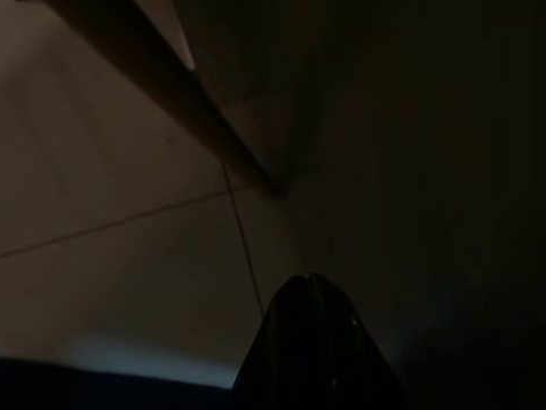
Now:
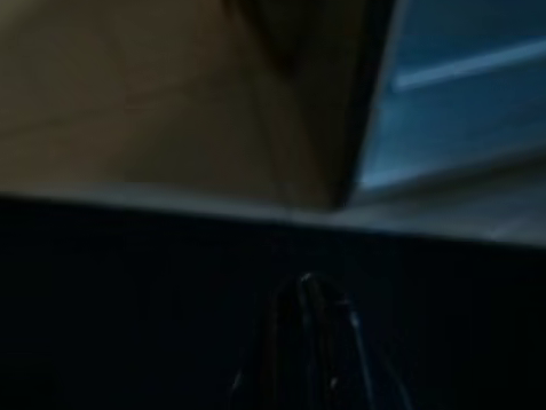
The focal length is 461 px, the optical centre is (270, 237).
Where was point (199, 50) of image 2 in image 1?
[174, 160]
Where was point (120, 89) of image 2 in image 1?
[79, 210]
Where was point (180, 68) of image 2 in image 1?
[151, 183]
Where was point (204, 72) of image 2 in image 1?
[180, 189]
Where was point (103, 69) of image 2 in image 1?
[58, 182]
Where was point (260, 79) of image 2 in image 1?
[248, 199]
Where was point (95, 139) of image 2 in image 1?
[50, 274]
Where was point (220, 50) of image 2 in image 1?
[199, 160]
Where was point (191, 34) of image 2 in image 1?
[164, 138]
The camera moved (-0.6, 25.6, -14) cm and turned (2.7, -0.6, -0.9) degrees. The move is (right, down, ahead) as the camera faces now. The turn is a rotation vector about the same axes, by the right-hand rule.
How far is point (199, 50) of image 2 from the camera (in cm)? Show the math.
Same point in image 1: (174, 160)
Lens distortion: small
With the camera's turn undone = (174, 160) rotated by (-2.7, 0.6, 0.9) degrees = (181, 181)
Parallax in y = 181 - 50 = 131 px
Pixels from centre = 181 - 237 = -56 px
Depth = (focal length * move down - pixels from centre * move ahead) / parallax = (461 * 25.6 - (-56) * (-14)) / 131 = (11801.6 - 784) / 131 = 11017.6 / 131 = 84.1 cm
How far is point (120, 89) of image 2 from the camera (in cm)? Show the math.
Same point in image 1: (79, 210)
Lens distortion: small
With the camera's turn undone = (79, 210) rotated by (-2.7, 0.6, 0.9) degrees = (85, 229)
Parallax in y = 229 - 89 = 140 px
Pixels from centre = 229 - 237 = -8 px
Depth = (focal length * move down - pixels from centre * move ahead) / parallax = (461 * 25.6 - (-8) * (-14)) / 140 = (11801.6 - 112) / 140 = 11689.6 / 140 = 83.5 cm
